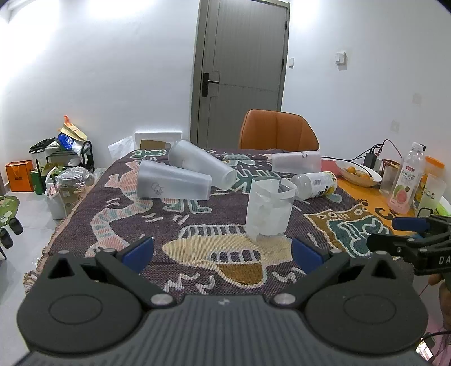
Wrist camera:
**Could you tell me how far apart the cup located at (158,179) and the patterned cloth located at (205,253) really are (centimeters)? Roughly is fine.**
18 centimeters

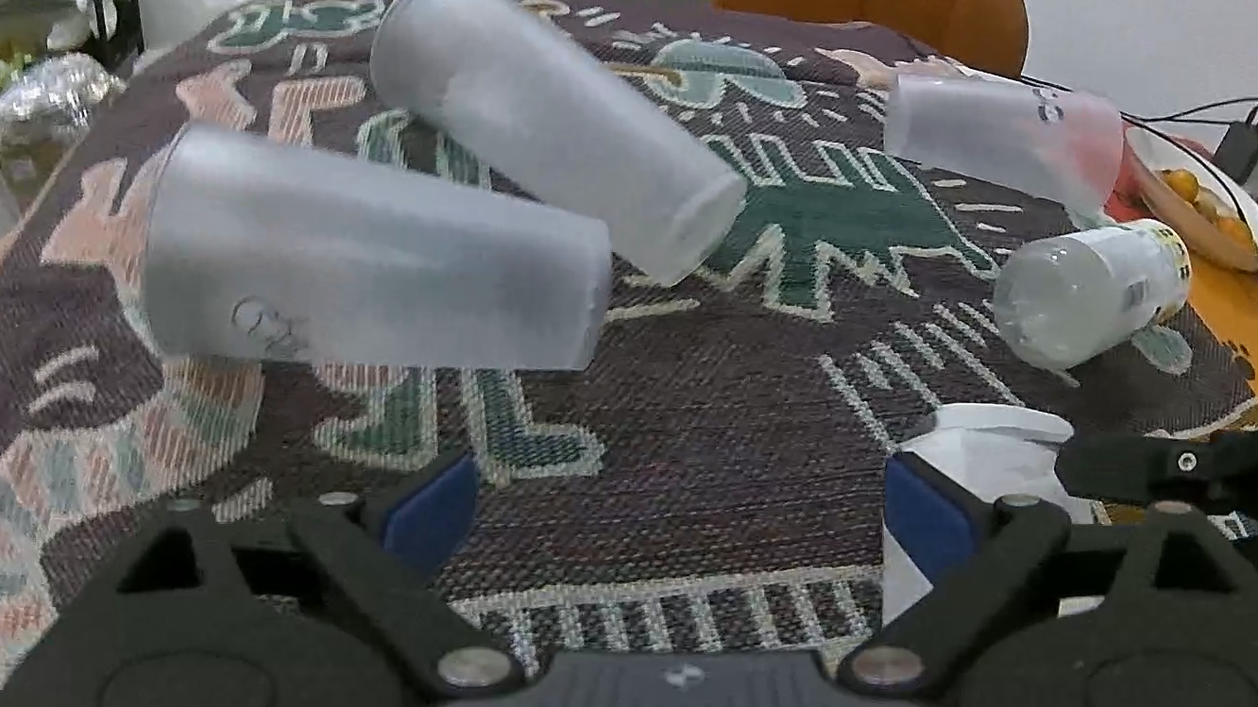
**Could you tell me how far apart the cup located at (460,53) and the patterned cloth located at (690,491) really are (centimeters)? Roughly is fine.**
21 centimeters

